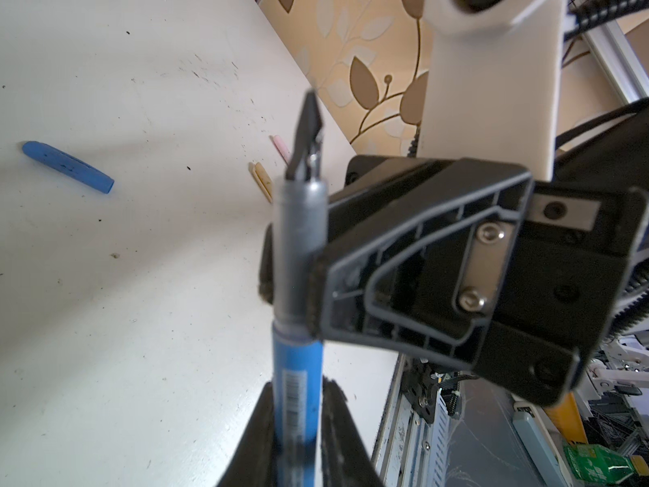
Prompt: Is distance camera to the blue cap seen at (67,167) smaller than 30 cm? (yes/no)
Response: yes

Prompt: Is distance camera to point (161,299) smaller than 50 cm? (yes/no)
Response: yes

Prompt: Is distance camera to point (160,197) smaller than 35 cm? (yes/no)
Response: yes

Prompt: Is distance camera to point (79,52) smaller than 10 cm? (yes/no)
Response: no

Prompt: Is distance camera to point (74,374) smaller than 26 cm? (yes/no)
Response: yes

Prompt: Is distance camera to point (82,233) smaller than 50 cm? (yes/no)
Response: yes

